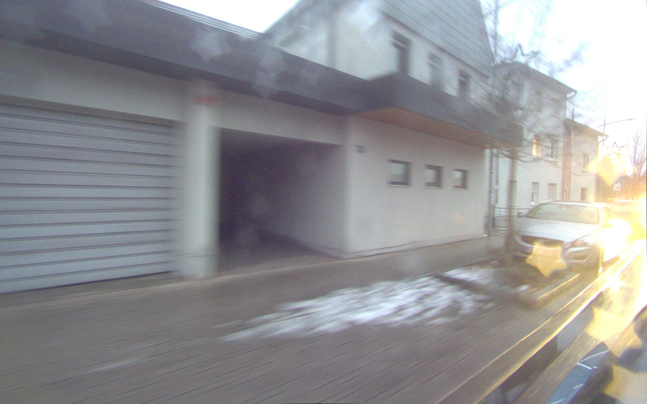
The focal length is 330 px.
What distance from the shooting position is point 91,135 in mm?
4745

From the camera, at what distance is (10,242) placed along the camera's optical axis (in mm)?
4231

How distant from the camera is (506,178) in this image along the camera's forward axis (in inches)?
698

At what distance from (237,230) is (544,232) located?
27.9 feet

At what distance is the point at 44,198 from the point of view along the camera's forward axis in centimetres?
442

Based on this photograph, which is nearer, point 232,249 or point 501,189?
point 232,249

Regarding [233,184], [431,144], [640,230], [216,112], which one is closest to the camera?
[216,112]

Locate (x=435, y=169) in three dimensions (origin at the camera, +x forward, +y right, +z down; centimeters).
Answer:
(997, 347, -83)

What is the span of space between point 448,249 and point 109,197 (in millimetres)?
7774

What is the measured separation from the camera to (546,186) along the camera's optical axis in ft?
66.7

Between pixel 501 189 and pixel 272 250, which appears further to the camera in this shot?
pixel 501 189

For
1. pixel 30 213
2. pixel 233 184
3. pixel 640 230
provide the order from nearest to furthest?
pixel 30 213, pixel 233 184, pixel 640 230

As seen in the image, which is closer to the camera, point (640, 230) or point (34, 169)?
point (34, 169)

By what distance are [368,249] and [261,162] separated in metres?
5.05

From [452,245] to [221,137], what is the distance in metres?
7.01

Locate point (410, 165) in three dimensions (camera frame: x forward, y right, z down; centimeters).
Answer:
(882, 240, -84)

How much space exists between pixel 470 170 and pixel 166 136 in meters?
9.49

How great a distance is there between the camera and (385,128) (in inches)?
316

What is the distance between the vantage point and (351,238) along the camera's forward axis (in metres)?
7.35

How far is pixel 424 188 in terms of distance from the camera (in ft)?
30.4

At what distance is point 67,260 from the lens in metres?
4.61

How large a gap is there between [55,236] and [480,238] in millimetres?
11383

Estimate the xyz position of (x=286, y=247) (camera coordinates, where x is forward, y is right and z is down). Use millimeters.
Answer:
(8211, -791, 1180)
